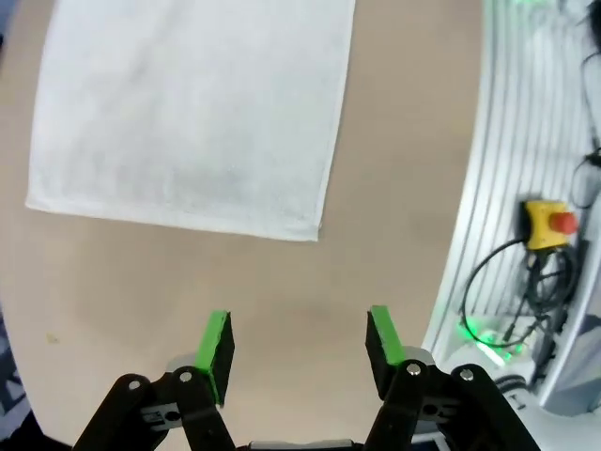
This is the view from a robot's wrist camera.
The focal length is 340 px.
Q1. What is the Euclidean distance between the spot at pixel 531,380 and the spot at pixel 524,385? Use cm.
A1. 23.6 cm

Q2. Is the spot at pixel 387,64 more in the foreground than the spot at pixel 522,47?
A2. yes

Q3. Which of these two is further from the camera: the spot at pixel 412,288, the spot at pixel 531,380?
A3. the spot at pixel 531,380

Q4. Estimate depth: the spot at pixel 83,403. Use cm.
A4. 40.8 cm

